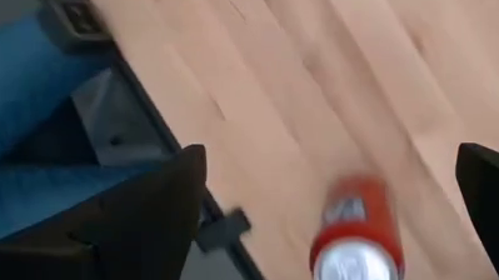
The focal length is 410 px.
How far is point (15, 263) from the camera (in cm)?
4.3
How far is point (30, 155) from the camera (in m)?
0.768
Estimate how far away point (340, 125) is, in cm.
37.4
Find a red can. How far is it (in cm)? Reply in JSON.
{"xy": [355, 254], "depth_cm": 26.3}
